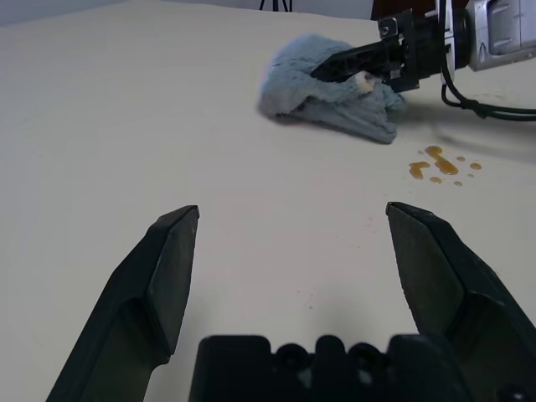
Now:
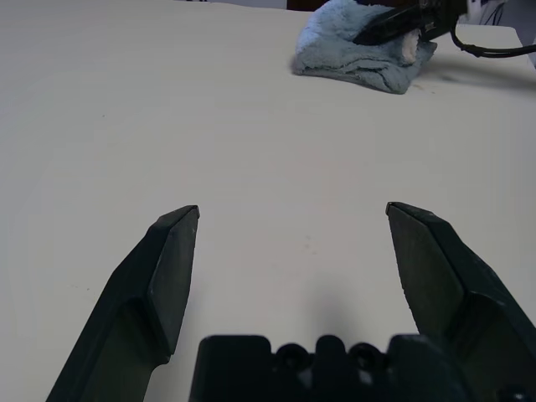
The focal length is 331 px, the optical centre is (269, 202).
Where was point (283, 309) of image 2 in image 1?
[359, 302]
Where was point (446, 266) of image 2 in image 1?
on the gripper
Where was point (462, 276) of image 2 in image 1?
on the gripper
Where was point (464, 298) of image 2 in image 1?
on the gripper
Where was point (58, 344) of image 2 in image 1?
hidden
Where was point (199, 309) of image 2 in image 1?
[280, 291]
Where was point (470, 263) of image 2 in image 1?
on the gripper
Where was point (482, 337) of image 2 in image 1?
on the gripper
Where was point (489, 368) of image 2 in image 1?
on the gripper
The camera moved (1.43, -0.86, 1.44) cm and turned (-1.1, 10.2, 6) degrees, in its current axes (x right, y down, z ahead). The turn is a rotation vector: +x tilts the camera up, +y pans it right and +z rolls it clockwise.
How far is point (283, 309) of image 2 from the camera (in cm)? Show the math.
In image 1: (359, 302)
Lens distortion: small
Without the rotation = (359, 302) rotated by (1.1, -10.2, -6) degrees = (307, 285)
Disparity in x = 307 - 283 = 24 px
Pixels from centre = 307 - 269 = 38 px
Depth = (focal length × move right - pixels from centre × move ahead) / disparity = (331 × 1.43 - 38 × 1.44) / 24 = (473.33 - 54.72) / 24 = 418.61 / 24 = 17.4 cm
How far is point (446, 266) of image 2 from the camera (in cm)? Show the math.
In image 1: it moves with the camera, so can't triangulate
Depth ≈ 8.4 cm
